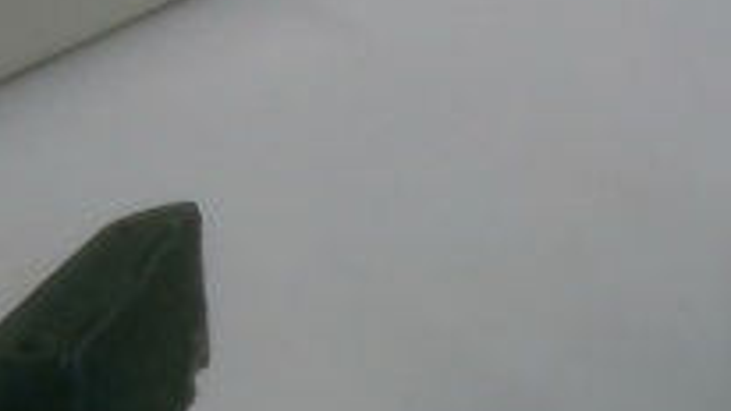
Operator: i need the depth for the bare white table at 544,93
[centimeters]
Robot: 31.9 cm
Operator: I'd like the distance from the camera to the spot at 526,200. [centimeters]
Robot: 27.6 cm
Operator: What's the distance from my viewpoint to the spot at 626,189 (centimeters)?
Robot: 27.4 cm
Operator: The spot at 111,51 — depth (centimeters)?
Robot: 38.0 cm
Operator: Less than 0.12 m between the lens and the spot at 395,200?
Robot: Nope
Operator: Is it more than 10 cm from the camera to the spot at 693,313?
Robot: Yep
